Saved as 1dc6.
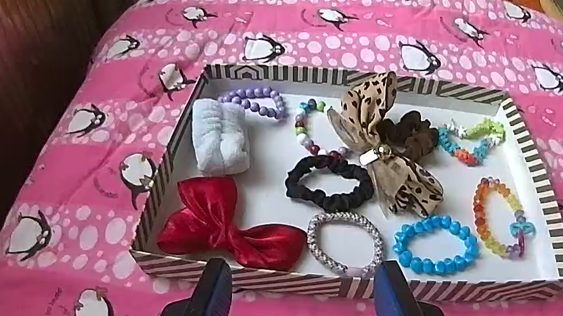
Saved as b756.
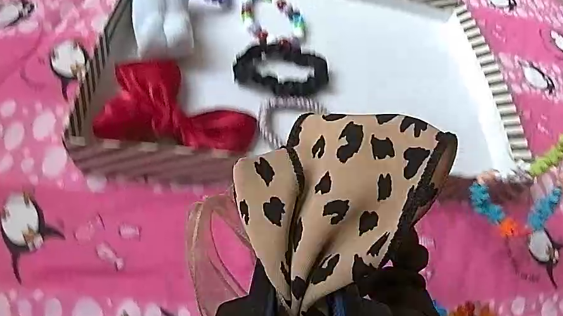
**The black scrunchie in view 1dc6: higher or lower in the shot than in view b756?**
lower

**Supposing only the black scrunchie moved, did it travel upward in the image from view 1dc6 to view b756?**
yes

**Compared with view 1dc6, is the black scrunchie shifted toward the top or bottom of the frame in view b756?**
top

